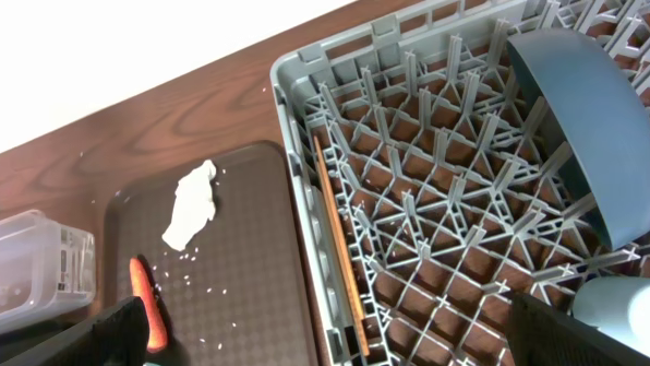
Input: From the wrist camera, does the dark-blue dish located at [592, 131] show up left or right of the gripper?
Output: right
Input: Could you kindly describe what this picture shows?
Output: A grey dish rack holding a dark blue dish, a pale blue item and a thin wooden stick stands on a wooden surface, beside a dark mat with a crumpled white piece and an orange-red object on it and a clear plastic container nearby, with dark gripper fingers at the photo's lower edges.
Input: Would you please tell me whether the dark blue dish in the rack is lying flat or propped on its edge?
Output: Propped on its edge.
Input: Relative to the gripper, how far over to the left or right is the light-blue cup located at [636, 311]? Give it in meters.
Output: right: 0.236 meters
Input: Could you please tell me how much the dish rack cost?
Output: I'm afraid the photo can't tell me what the rack cost.
